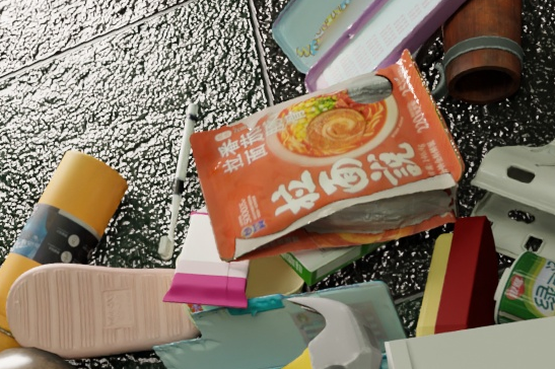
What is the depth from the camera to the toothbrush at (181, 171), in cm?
98.8
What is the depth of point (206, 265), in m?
0.831
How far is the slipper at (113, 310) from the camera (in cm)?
92.1
